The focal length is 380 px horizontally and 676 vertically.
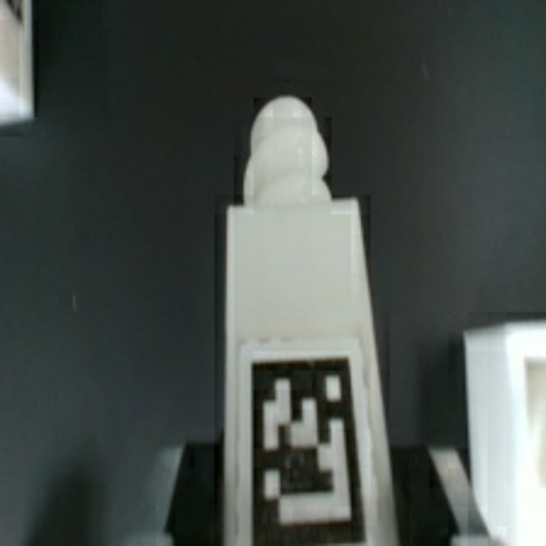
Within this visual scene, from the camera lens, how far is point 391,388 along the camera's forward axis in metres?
0.176

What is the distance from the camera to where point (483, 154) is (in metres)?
0.188

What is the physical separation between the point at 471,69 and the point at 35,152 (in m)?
0.208

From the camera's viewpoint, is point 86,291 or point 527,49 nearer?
point 86,291

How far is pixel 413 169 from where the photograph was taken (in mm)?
186

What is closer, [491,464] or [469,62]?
[491,464]

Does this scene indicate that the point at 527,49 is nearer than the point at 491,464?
No

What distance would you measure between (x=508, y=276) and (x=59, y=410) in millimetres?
207

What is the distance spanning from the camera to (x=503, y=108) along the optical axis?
0.627 ft

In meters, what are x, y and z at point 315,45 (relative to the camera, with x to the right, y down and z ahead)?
(0.019, -0.061, 0.187)

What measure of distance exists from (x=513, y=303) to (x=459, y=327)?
0.027 m

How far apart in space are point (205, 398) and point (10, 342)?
0.086 meters

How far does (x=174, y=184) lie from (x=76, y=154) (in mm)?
44

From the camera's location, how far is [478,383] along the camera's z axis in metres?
0.173

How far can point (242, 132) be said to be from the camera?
18.1 cm

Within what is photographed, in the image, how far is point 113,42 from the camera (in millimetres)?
180

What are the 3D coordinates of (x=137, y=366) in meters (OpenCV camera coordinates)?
(-0.061, 0.024, 0.170)

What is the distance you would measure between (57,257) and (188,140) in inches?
2.56

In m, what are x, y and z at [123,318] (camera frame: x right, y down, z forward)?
(-0.068, 0.012, 0.172)

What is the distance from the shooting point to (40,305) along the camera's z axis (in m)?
0.170

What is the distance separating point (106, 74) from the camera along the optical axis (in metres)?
0.179
